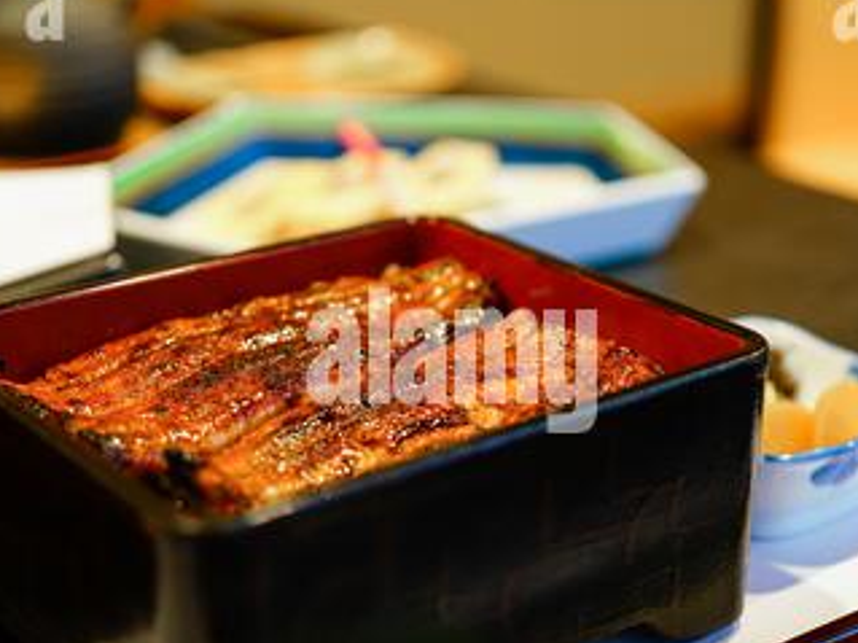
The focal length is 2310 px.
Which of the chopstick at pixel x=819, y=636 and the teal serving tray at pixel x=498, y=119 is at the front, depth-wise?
the chopstick

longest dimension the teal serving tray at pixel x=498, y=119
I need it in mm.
~218 mm

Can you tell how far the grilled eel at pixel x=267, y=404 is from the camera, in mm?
~541 mm

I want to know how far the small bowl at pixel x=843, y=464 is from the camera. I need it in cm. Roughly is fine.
~60 cm

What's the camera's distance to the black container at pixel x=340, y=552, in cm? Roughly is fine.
~49 cm

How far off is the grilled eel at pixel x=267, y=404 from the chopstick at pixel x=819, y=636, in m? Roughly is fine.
~0.14 m

